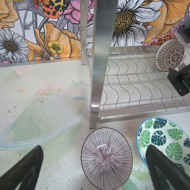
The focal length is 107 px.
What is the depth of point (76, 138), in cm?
30.6
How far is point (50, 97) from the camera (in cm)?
37.3
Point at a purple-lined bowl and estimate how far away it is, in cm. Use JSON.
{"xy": [106, 158], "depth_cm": 27.8}
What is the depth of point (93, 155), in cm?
27.6
